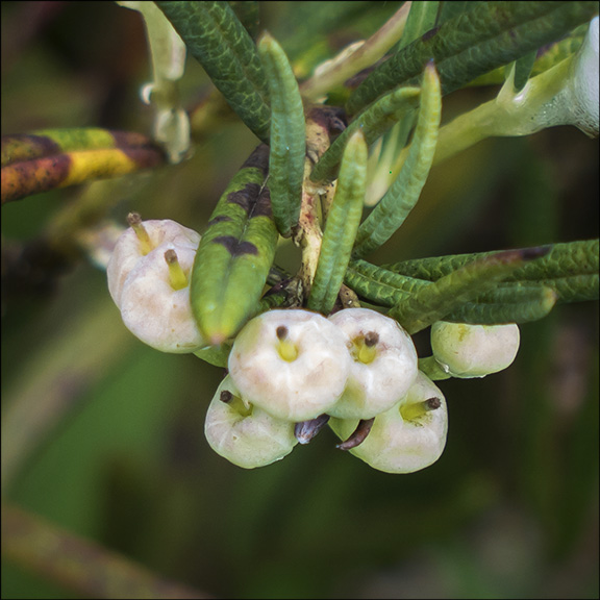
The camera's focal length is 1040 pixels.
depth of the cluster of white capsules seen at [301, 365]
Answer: ~5.1 cm.
